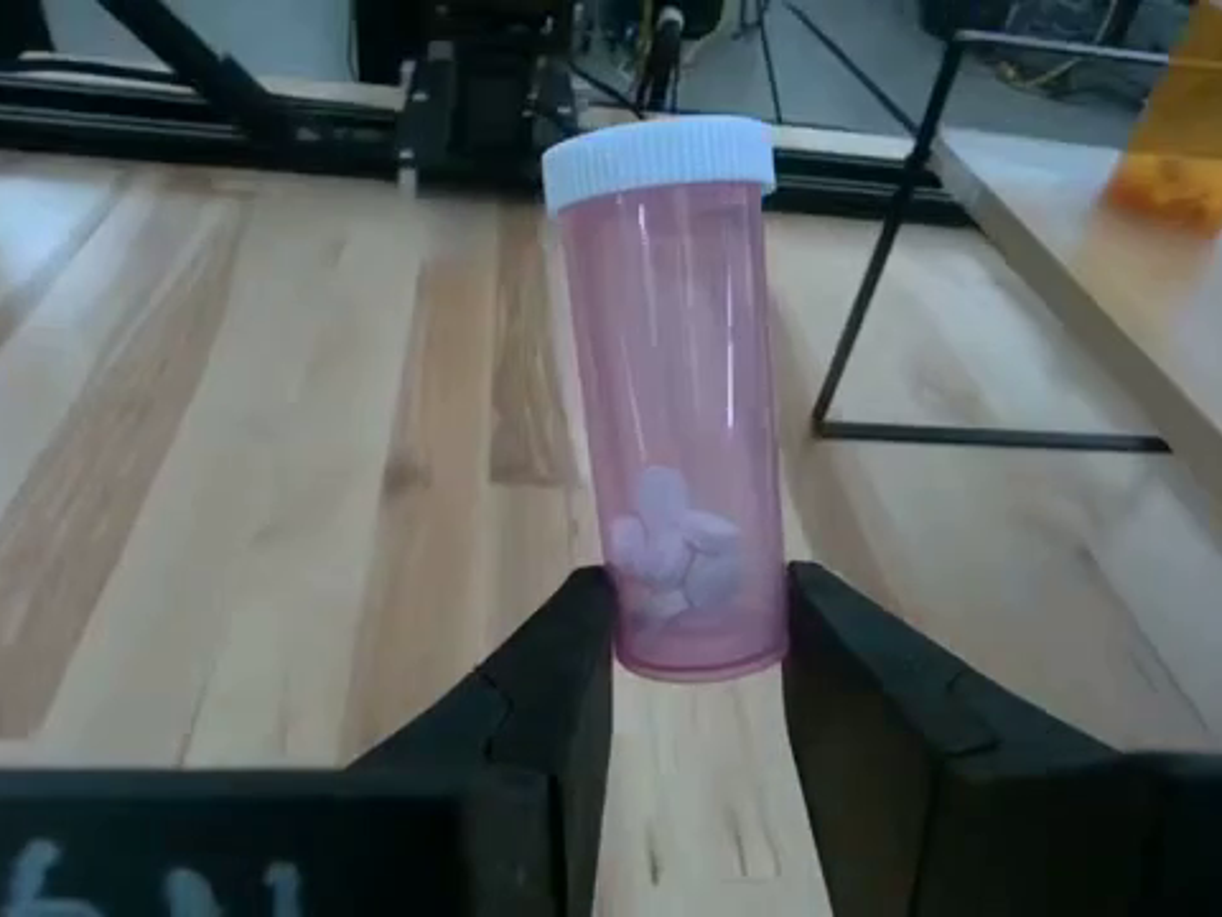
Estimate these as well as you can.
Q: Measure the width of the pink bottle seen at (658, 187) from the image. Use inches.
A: Approximately 0.8 in.
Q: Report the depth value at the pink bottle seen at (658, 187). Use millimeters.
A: Approximately 85 mm.
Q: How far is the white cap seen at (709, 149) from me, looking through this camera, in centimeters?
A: It's 8.5 cm away.
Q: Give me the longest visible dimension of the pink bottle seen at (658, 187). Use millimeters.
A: 62 mm.
